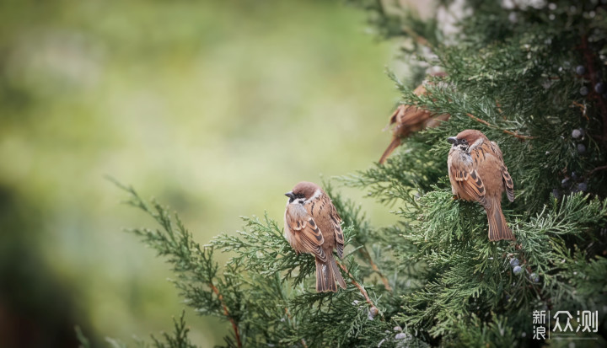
For the sparrow at (315, 232), the width is 6.0 centimetres.
Relative to the camera, the sparrow at (315, 232) sits at a depth of 78.0 centimetres.
The z-distance from the camera to the thin twig at (503, 130) is 85.0 centimetres.
